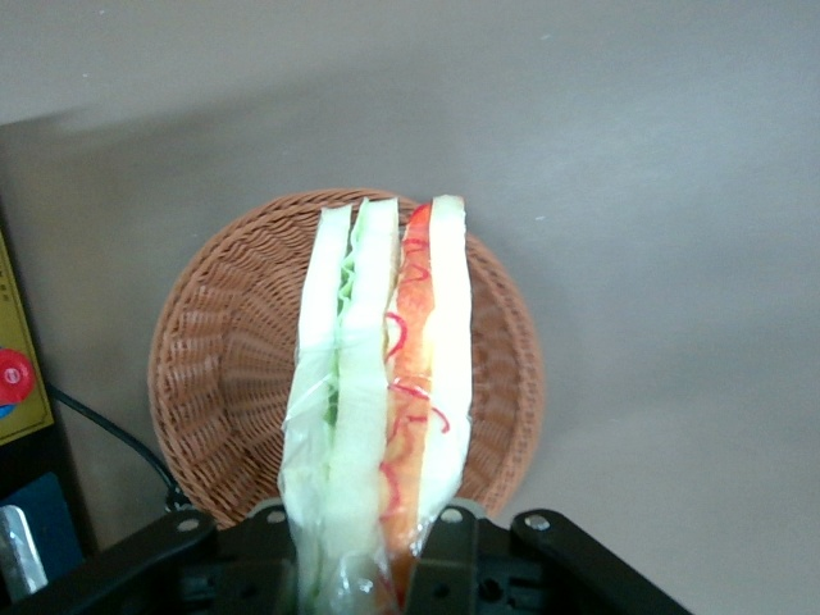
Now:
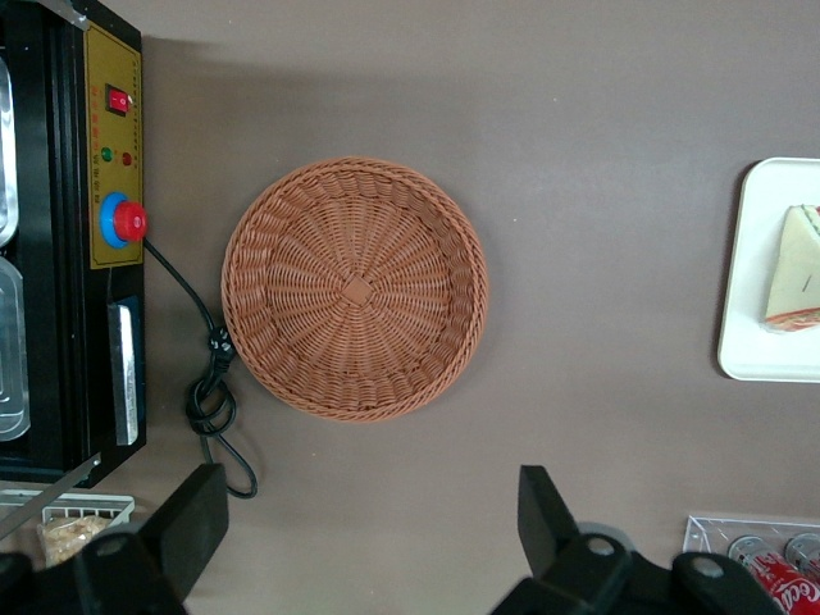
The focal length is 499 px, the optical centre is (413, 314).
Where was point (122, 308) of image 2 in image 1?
[10, 511]
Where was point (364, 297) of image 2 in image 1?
hidden
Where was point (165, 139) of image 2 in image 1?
[46, 250]
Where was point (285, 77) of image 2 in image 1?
[174, 123]
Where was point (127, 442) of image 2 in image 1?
out of view
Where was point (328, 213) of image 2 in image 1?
[279, 285]
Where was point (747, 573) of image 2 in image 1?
on the gripper
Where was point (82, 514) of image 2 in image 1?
out of view
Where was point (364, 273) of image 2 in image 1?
hidden
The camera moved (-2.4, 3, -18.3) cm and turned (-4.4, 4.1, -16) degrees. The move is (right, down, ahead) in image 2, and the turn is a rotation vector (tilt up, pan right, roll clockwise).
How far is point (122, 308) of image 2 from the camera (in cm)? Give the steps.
In image 1: (10, 511)
Lens distortion: small
Corrected for the turn = (10, 511) rotated by (4.4, -4.1, 16) degrees = (-80, 352)
Parallax in x = -80 − 122 = -202 px
Pixels from centre = -80 − 413 = -493 px
Depth = (focal length × move right − pixels from centre × move ahead) ÷ parallax = (499 × (-2.4) − (-493) × (-18.3)) ÷ (-202) = (-1197.6 − 9021.9) ÷ (-202) = -10219.5 ÷ (-202) = 50.6 cm
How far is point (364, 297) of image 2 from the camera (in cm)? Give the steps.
In image 1: hidden, so can't triangulate
Depth ≈ 58.5 cm
